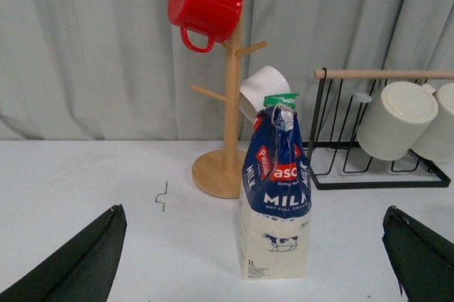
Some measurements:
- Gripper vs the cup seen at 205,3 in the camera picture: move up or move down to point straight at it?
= up
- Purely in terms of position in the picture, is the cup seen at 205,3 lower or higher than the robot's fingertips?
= higher
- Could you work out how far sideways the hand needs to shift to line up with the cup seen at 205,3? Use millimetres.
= 25 to the left
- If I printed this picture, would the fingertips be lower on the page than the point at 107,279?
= no
